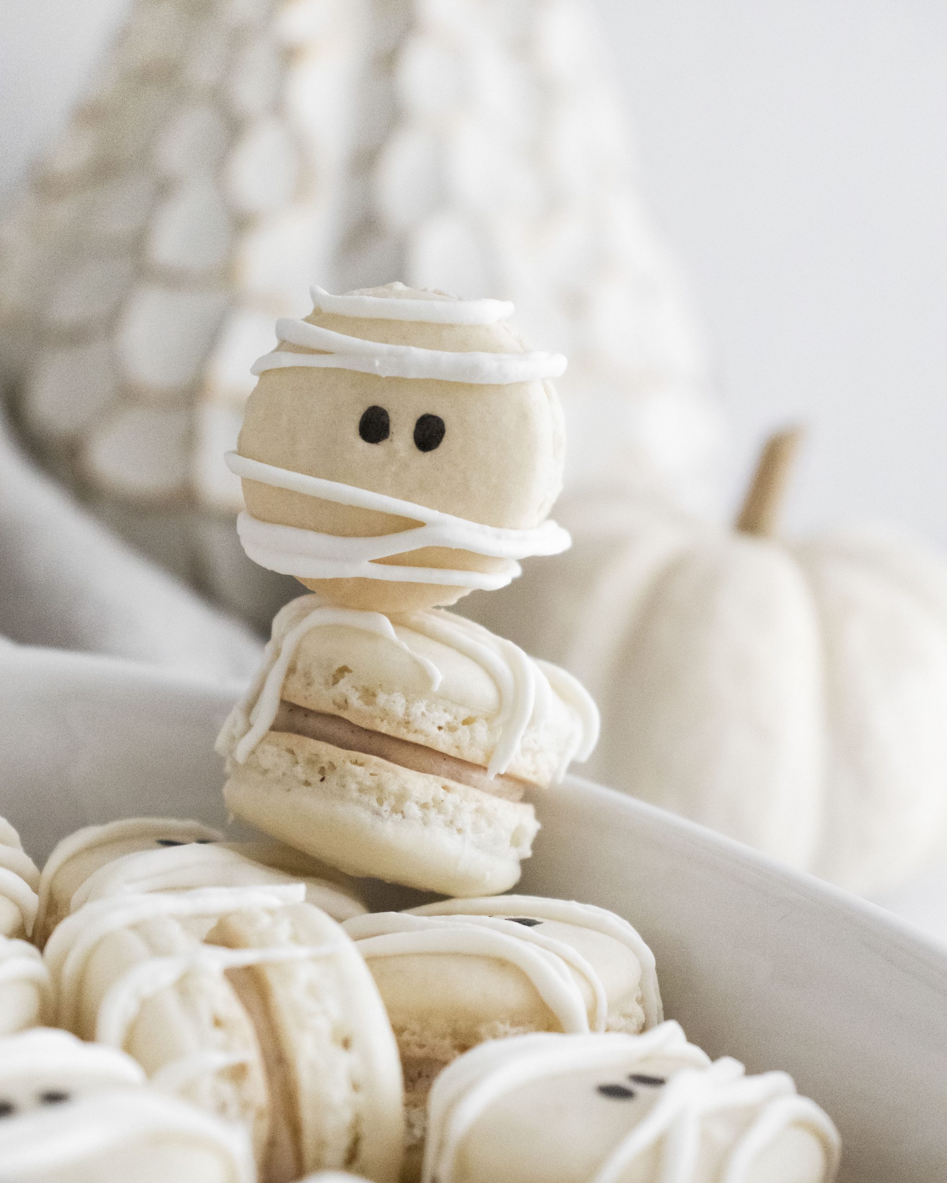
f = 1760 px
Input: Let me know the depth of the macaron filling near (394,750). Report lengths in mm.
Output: 231 millimetres
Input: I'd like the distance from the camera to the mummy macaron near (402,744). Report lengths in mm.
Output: 231 millimetres
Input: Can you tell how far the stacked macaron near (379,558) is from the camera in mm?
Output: 225 millimetres
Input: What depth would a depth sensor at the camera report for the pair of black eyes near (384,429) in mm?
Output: 221 millimetres
